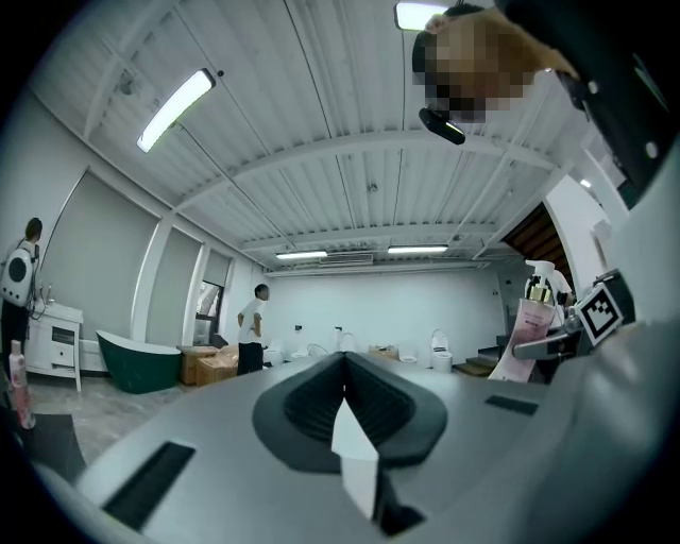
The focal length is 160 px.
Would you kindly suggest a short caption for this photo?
Fisheye gripper view of a bathroom fixtures room
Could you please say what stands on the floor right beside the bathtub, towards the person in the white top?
Cardboard boxes stand on the floor next to the bathtub.
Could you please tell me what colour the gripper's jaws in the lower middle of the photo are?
Black
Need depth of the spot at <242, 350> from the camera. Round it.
approximately 6 feet
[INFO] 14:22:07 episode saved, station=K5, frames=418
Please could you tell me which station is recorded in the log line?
K5
